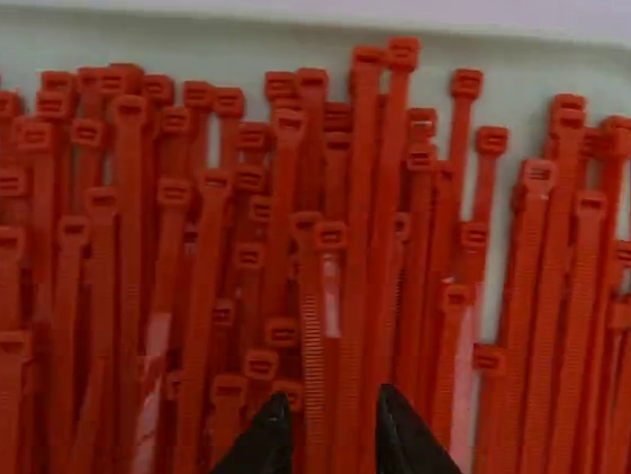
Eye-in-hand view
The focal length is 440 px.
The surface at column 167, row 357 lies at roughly 12.3 cm from the camera.
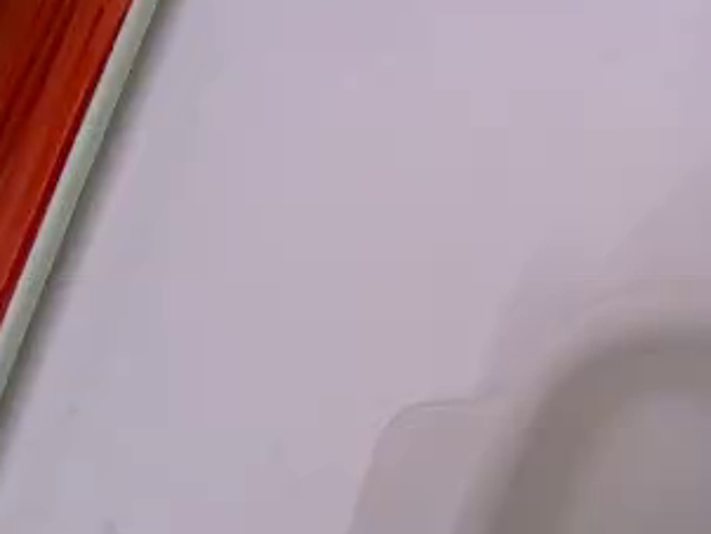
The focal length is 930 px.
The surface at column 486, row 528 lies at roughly 20.0 cm from the camera.
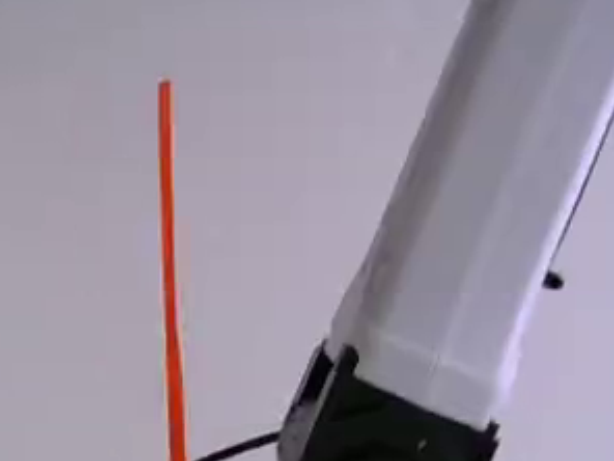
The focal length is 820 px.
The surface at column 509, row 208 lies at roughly 27.5 cm from the camera.
